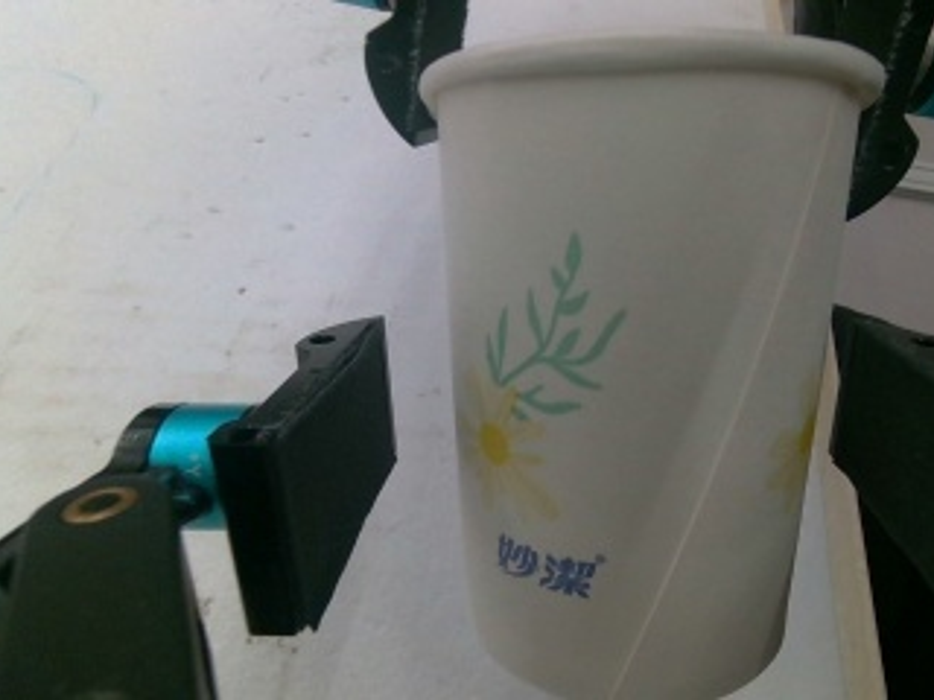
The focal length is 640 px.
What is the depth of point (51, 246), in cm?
23.4
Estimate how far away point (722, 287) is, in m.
0.065
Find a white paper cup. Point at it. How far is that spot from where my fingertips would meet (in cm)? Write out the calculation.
Where the fingertips would meet: pixel (616, 383), depth ≈ 11.2 cm
White paper cup: pixel (649, 150), depth ≈ 6.1 cm
Ahead = object depth - fingertip depth = 6.1 - 11.2 = -5.1 cm
Right of the fingertips ≈ -0.2 cm
Down from the fingertips ≈ -2.6 cm
Distance = √(ahead² + right² + down²) = √((-5.1)² + (-0.2)² + (-2.6)²) = 5.7 cm
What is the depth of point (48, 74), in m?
0.292
